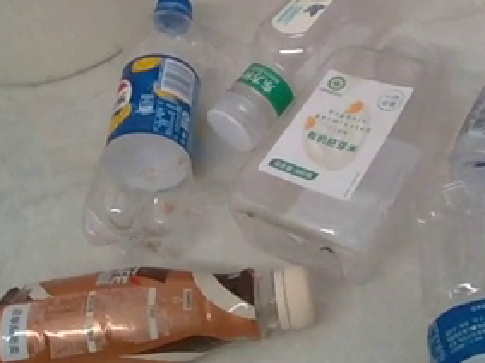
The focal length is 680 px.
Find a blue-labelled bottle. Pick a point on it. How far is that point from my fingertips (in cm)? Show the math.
Where the fingertips would meet: at (319, 351), depth ≈ 9.3 cm
Blue-labelled bottle: at (136, 202), depth ≈ 39.0 cm
Ahead = object depth - fingertip depth = 39.0 - 9.3 = 29.7 cm
Right of the fingertips ≈ -10.2 cm
Down from the fingertips ≈ 2.6 cm
Total distance = sqrt(ahead^2 + right^2 + down^2) = sqrt(29.7^2 + (-10.2)^2 + 2.6^2) = 31.5 cm
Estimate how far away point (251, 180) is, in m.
0.379
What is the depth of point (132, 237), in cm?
39.3
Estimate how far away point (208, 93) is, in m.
0.524
